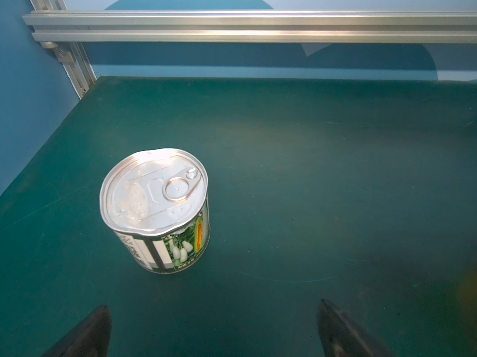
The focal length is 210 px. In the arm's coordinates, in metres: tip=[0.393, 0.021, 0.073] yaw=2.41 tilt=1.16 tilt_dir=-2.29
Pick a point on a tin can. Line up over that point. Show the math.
Tin can: at (154, 200)
Where the gripper would land: (210, 335)
Error right in the image ≈ -0.036 m
Error up in the image ≈ 0.061 m
Image right, in the arm's axes = (cos(yaw), sin(yaw)) = (cos(2.41), sin(2.41)) = (-0.744, 0.668)
Image up, in the arm's axes = (-sin(yaw), cos(yaw)) = (-0.668, -0.744)
Move = error right × image right + error up × image up = -0.036 × (-0.744, 0.668) + 0.061 × (-0.668, -0.744) = (-0.014, -0.069) m
New position = tip + move = (0.393, 0.021) + (-0.014, -0.069) = (0.379, -0.048) m
Length of the move = √((-0.014)² + (-0.069)²) = 0.070 m
Already lined up (within 0.02 m)? 0.070 ≥ 0.02, so no
